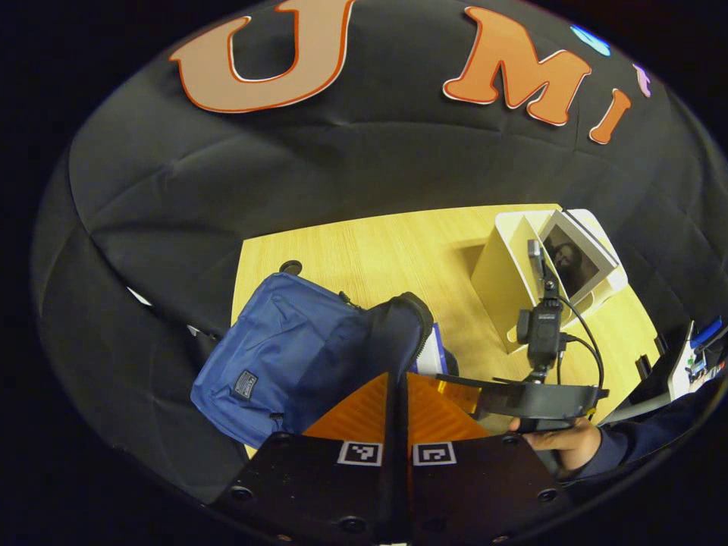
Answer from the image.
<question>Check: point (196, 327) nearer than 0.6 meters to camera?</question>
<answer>No.</answer>
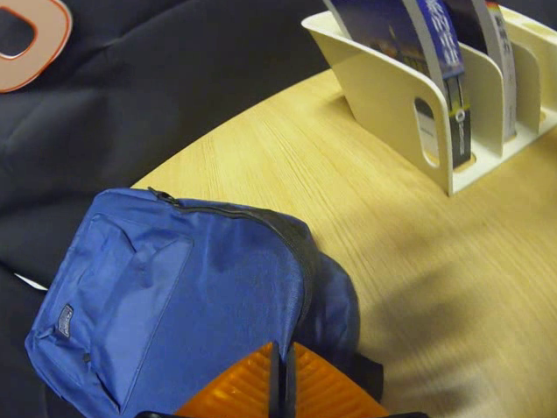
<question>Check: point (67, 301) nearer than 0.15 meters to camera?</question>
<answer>No.</answer>
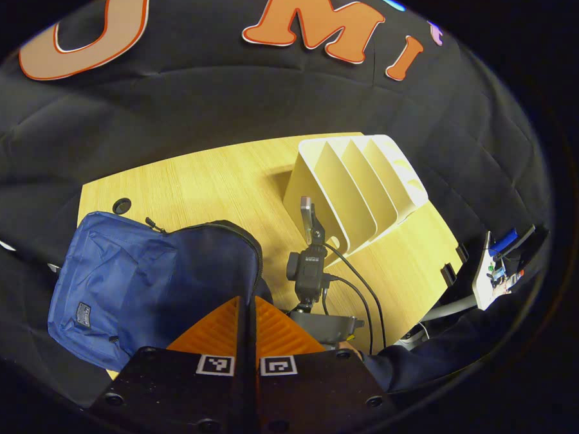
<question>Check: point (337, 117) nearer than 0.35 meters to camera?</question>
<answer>No.</answer>
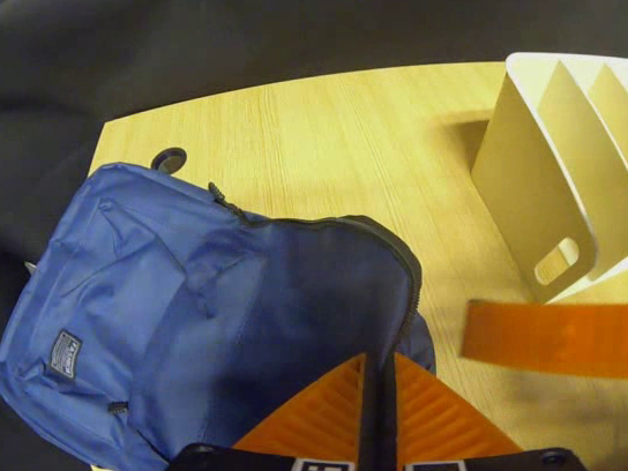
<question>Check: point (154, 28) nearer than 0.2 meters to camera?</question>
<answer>No.</answer>
